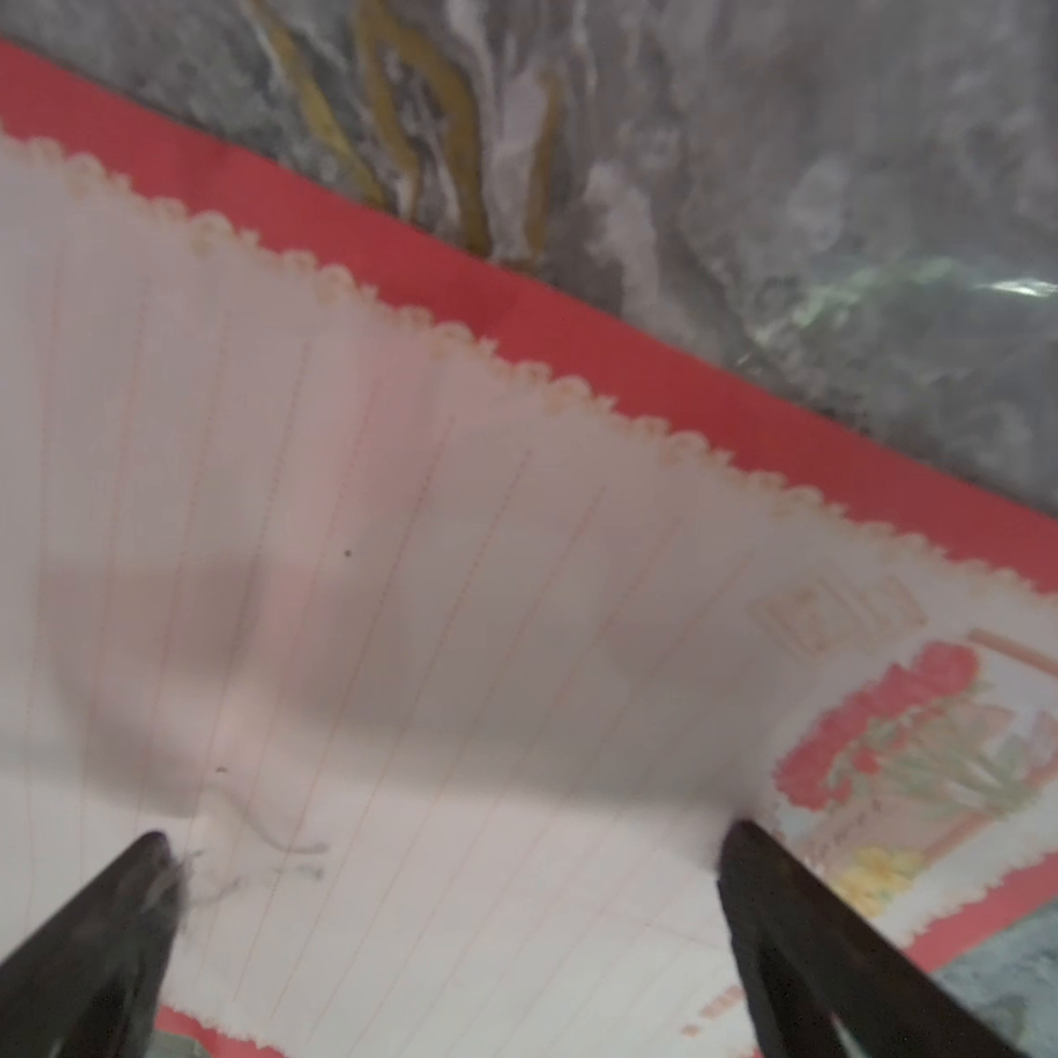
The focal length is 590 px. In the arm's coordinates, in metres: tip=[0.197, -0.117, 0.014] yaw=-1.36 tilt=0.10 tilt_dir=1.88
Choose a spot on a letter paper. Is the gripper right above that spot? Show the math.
Letter paper: at (255, 411)
Going straight down, the gripper lands at: (454, 828)
Error right in the picture ≈ -0.023 m
Error up in the picture ≈ 0.067 m
Picture right, in the arm's axes = (cos(yaw), sin(yaw)) = (cos(-1.36), sin(-1.36)) = (0.209, -0.978)
Picture up, in the arm's axes = (-sin(yaw), cos(yaw)) = (0.978, 0.209)
Move = error right · picture right + error up · picture up = -0.023 · (0.209, -0.978) + 0.067 · (0.978, 0.209) = (0.061, 0.036) m
Target = tip + move = (0.197, -0.117) + (0.061, 0.036) = (0.258, -0.081) m
Distance to move = √(0.061² + 0.036²) = 0.071 m
Lined up (within 0.02 m)? 0.071 ≥ 0.02, so no
